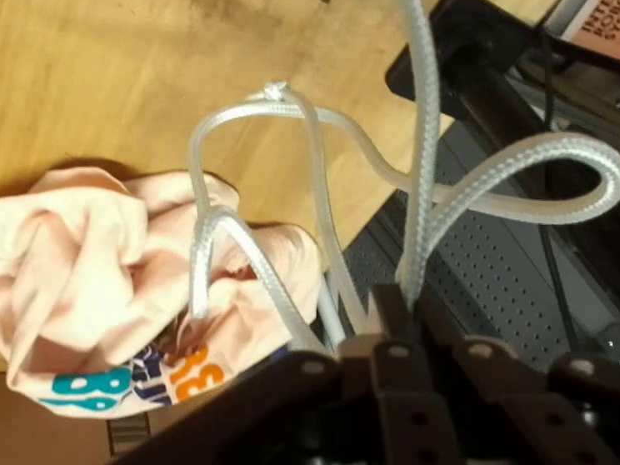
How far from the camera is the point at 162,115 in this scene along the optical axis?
14.66 inches

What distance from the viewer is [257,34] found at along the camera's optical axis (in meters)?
0.35

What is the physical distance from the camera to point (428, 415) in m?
0.10

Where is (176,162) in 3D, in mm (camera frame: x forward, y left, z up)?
(404, 89, 47)

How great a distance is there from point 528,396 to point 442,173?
1.15 meters

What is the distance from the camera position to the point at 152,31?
33.1cm

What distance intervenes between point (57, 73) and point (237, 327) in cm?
24.5

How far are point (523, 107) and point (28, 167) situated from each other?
0.976 feet

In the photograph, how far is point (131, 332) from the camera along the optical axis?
41.7cm

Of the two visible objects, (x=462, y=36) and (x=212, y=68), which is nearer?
(x=212, y=68)

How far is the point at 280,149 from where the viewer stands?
424 millimetres

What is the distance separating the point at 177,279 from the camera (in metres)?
0.41

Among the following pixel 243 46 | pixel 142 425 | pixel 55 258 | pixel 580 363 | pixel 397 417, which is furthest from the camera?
pixel 142 425

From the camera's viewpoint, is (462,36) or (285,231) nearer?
(462,36)

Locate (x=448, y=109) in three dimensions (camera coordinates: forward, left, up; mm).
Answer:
(422, -95, 84)

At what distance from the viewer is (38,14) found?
0.30 m

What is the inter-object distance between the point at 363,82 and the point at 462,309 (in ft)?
2.57

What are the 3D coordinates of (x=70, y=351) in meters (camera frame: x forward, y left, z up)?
(0.412, 0.163, -0.081)

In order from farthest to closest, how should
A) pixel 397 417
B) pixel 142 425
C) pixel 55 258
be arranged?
pixel 142 425 > pixel 55 258 > pixel 397 417

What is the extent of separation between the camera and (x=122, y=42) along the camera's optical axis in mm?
330

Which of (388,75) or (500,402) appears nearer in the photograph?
(500,402)

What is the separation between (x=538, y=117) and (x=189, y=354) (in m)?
0.31

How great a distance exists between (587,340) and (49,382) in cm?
78.9
